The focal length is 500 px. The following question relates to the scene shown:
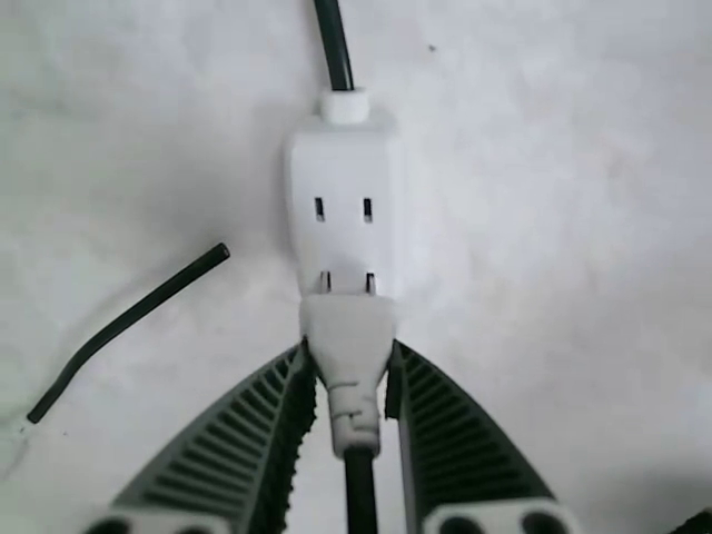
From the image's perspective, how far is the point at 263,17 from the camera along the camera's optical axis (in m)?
0.144

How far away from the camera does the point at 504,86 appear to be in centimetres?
14.9

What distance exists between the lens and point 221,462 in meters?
0.089

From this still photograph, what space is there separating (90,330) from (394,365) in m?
0.150

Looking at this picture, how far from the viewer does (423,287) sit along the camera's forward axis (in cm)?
18.8

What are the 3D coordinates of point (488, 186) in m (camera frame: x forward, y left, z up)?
(0.165, -0.044, 0.027)

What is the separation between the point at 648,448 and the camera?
0.715ft

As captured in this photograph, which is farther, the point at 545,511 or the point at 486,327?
the point at 486,327

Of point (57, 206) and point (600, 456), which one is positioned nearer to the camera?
point (57, 206)

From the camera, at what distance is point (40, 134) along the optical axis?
167 mm

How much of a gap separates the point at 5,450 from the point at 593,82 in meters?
0.288

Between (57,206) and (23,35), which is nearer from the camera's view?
(23,35)

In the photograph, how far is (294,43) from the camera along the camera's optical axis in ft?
0.483

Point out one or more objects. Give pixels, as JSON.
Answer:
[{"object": "outlet block", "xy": [343, 167]}, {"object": "white plug", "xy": [347, 327]}]

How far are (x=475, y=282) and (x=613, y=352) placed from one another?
6.2 centimetres

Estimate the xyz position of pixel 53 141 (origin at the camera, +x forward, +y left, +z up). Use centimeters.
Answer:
(16.8, 10.0, 4.2)

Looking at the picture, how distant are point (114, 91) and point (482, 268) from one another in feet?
0.444

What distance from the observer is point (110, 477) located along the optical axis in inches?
10.07
